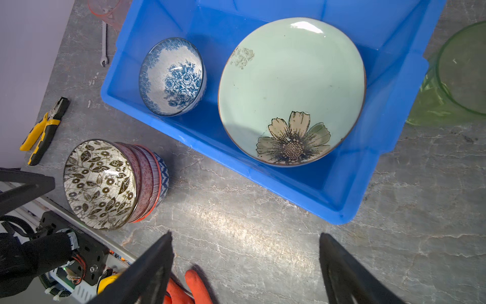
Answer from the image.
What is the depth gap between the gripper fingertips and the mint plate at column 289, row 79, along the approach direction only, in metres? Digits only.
0.203
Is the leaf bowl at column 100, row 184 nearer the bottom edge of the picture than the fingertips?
No
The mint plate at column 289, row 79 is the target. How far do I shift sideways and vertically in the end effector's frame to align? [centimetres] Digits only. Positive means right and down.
(6.7, -5.7)
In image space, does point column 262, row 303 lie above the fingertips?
No
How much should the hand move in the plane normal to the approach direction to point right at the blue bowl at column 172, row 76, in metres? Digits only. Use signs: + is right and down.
(-0.129, -0.054)
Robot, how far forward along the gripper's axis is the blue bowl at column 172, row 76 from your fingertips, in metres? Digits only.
0.270
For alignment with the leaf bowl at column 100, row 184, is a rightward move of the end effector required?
No
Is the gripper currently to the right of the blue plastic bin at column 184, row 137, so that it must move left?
Yes
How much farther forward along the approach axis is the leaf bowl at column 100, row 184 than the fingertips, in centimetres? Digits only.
16.2
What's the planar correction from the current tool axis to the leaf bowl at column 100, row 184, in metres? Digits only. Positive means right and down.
(-0.233, 0.088)
